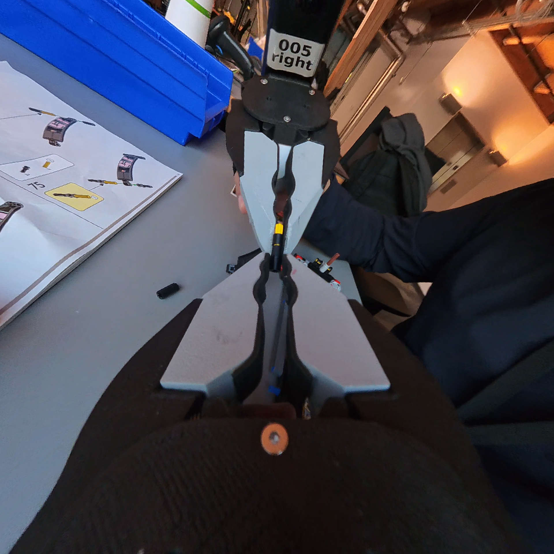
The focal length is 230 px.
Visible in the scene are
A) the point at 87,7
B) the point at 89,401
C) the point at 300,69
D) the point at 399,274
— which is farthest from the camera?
the point at 399,274

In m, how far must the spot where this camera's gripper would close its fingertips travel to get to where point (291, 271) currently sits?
0.04

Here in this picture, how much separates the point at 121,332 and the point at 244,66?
31.45 inches

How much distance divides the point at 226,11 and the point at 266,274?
706.7 centimetres

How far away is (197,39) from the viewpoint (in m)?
0.47

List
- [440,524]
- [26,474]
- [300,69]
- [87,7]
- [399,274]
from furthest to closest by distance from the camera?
[399,274] → [87,7] → [300,69] → [26,474] → [440,524]

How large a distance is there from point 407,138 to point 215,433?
138.7 cm

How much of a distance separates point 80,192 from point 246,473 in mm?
248

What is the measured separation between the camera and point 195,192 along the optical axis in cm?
30.3

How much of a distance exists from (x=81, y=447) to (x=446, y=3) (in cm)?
699.0

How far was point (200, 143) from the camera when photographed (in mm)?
407

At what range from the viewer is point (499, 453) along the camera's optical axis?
20.8 centimetres

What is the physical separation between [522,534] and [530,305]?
7.28 inches

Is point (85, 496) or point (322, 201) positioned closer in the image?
point (85, 496)

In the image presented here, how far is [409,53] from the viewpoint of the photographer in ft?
15.98

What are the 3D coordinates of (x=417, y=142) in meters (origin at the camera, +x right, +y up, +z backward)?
(0.665, 0.634, -1.097)

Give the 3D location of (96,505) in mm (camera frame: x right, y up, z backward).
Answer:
(-32, -40, -41)

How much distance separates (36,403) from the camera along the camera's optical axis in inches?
4.39

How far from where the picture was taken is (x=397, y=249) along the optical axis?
0.40 metres

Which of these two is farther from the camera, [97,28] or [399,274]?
[399,274]

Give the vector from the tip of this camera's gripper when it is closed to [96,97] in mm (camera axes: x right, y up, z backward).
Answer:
(-244, 228, -163)

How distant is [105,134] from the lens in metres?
0.27

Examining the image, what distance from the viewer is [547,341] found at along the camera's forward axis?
21.5 centimetres

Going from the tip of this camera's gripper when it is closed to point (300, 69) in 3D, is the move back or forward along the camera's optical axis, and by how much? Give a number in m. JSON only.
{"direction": "forward", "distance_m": 0.033}

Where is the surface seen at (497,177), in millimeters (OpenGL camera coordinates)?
(4158, 1879, -4381)

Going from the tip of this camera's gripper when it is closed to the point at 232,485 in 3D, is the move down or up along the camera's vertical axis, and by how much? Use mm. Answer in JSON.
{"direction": "down", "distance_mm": 54}
